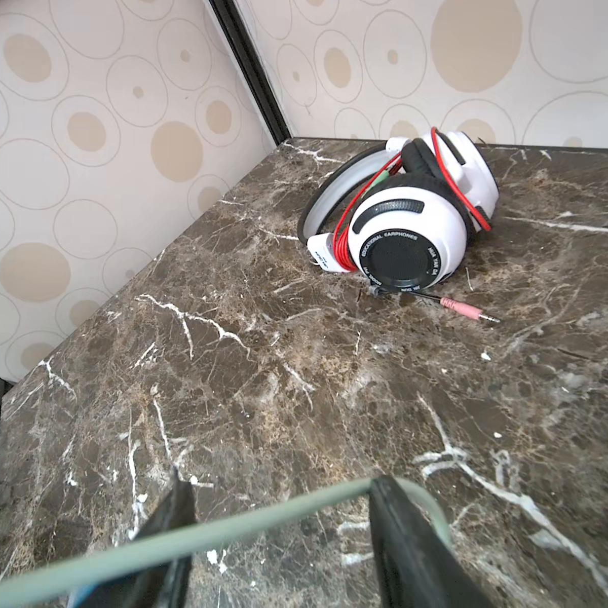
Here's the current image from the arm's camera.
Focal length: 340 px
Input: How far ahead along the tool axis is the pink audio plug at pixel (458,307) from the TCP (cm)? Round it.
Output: 19 cm.
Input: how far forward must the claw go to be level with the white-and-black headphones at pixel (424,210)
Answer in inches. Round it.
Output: 8 in.
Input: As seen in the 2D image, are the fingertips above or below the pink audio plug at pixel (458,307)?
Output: Below.
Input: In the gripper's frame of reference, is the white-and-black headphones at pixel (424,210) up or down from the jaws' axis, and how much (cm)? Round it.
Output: 3 cm up.
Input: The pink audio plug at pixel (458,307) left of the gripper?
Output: No.
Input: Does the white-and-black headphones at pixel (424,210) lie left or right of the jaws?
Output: Right.
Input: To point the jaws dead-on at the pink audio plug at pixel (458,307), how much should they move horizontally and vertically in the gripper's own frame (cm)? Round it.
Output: 15 cm right; 5 cm down.
